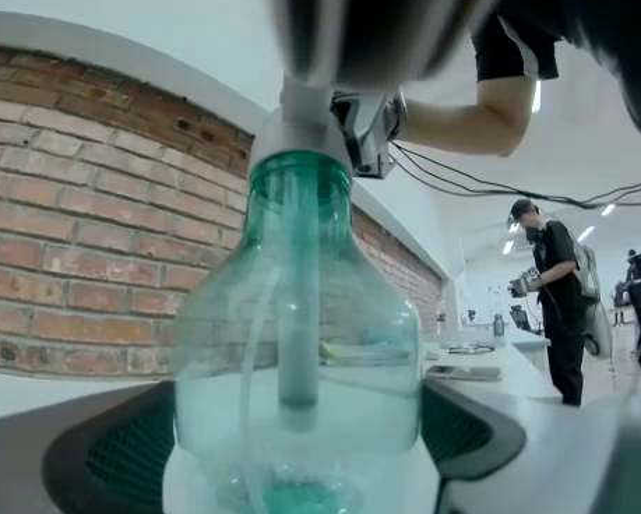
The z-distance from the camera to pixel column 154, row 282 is 14 in.
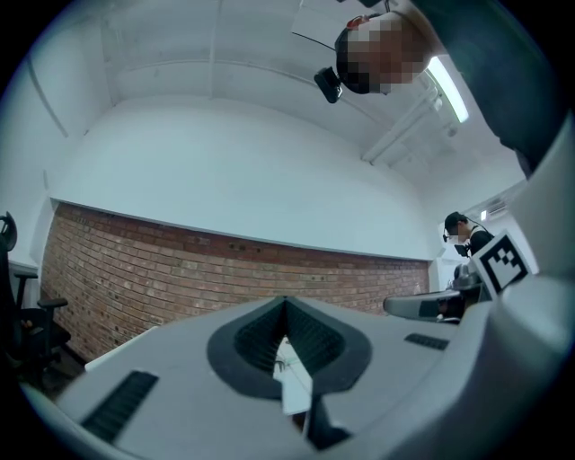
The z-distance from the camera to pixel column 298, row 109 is 55 in.
